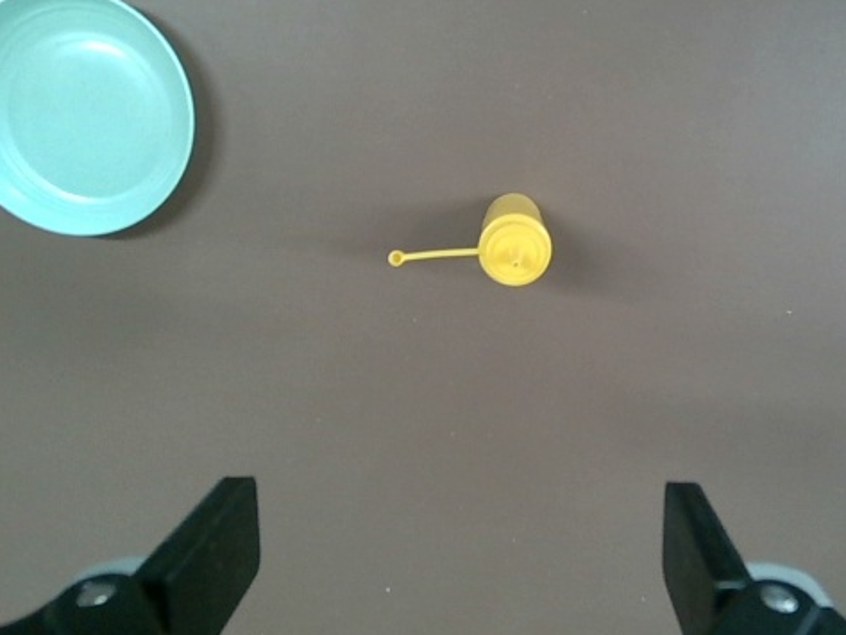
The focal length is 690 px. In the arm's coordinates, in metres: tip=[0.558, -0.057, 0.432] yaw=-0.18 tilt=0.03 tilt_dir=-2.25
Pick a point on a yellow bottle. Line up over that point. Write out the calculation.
Yellow bottle: pixel (514, 249)
Spot straight below the gripper: (498, 273)
Offset right in the picture ≈ 0.010 m
Offset up in the picture ≈ 0.016 m
Picture right, in the arm's axes = (cos(yaw), sin(yaw)) = (cos(-0.18), sin(-0.18)) = (0.984, -0.179)
Picture up, in the arm's axes = (-sin(yaw), cos(yaw)) = (0.179, 0.984)
Move = offset right × picture right + offset up × picture up = 0.010 × (0.984, -0.179) + 0.016 × (0.179, 0.984) = (0.013, 0.014) m
New position = tip + move = (0.558, -0.057) + (0.013, 0.014) = (0.571, -0.043) m
Distance to move = √(0.013² + 0.014²) = 0.019 m
Lined up already (within 0.02 m)? 0.019 < 0.02, so yes
